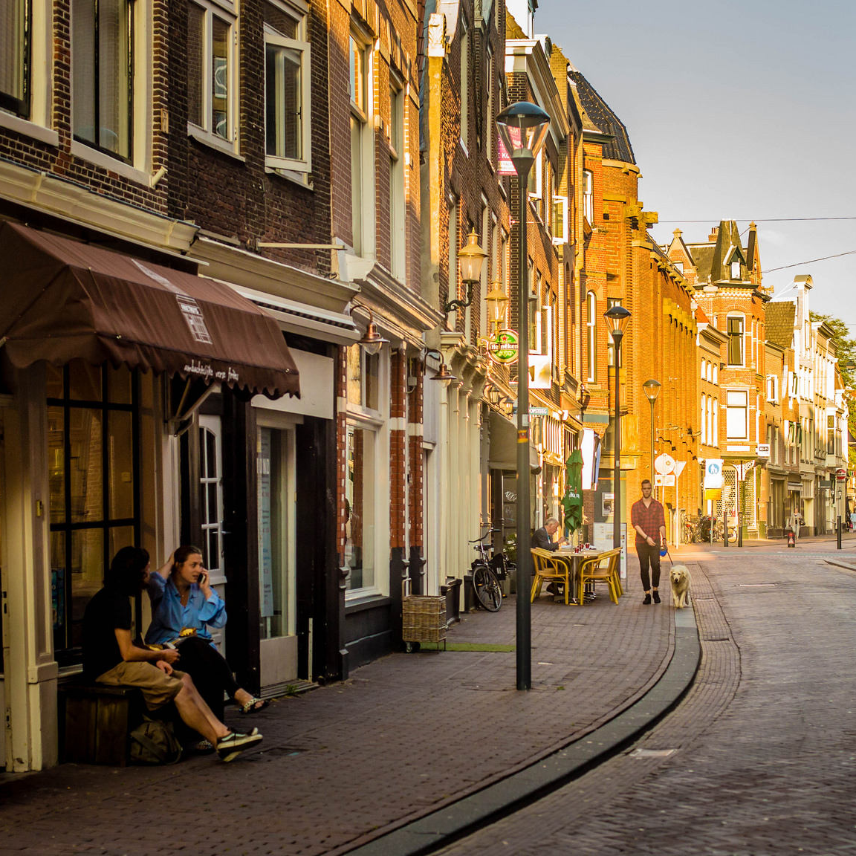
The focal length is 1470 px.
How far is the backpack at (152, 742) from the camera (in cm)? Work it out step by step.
Edges: (129, 750), (182, 750)
Real size ~ 32.7 cm
Apparent size = 182 - 129 = 53 px
Distance from the camera = focal length * real size / apparent size = 1470 * 32.7 / 53 = 907.0 cm
